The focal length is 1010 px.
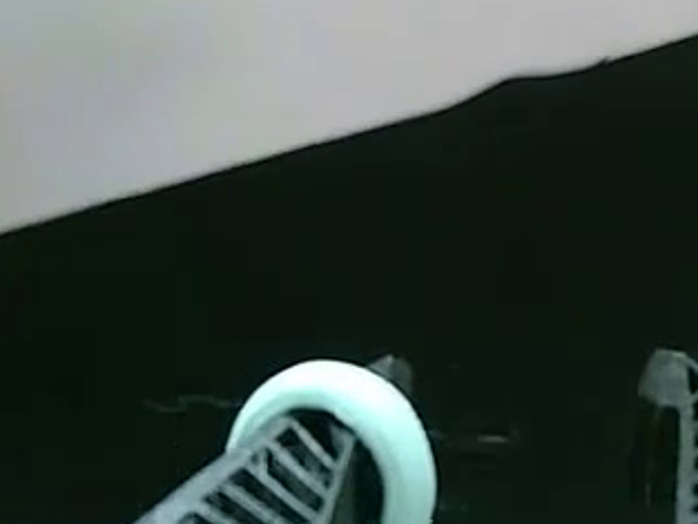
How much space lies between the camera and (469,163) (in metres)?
0.48

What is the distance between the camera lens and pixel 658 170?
0.45 meters

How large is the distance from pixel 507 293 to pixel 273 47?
14.5 cm

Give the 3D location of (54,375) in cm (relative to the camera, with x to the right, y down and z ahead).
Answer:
(-13.4, 5.2, 48.3)

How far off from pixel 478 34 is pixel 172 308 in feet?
0.62

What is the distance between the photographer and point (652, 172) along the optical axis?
0.45 meters

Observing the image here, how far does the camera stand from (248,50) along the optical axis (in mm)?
423

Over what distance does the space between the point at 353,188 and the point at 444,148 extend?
48 millimetres

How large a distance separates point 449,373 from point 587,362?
58 millimetres

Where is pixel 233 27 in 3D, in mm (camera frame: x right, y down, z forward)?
(-46, -94, 411)

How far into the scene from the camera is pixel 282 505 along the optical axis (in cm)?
11.1

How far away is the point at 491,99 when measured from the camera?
48.9cm

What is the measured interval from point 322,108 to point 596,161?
129mm

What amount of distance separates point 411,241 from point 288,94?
0.285 feet

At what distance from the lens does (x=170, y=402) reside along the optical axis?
1.507 feet

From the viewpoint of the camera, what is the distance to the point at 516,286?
0.44 meters

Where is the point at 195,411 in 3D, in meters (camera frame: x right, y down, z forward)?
(-0.066, 0.065, 0.454)

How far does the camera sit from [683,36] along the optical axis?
18.59 inches
